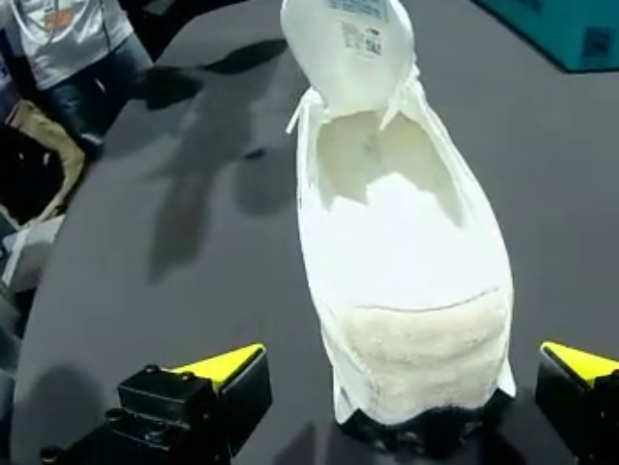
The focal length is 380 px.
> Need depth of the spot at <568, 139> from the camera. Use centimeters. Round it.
About 26 centimeters.
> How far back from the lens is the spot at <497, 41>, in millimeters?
About 406 millimeters.
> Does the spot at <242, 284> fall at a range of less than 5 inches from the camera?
No.
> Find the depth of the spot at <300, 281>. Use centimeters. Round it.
About 25 centimeters.
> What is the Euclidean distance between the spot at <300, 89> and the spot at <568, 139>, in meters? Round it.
About 0.29 meters.
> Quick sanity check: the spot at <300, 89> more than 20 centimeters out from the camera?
Yes.
